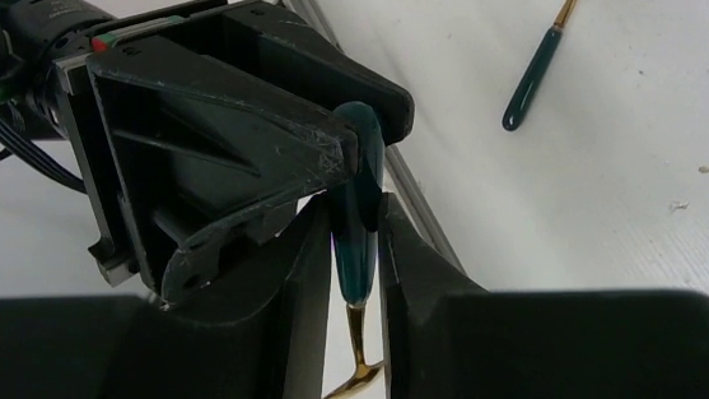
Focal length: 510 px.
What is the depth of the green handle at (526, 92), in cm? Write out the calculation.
Real span ≈ 8.2 cm
Opposite edges: (508, 129), (558, 28)
Apparent span = √((558 - 508)² + (129 - 28)²) = 113 px
Depth = focal length × real span / apparent span = 510 × 8.2 / 113 = 37.0 cm
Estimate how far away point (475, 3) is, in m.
0.416
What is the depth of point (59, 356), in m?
0.032
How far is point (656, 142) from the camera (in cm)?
31.7
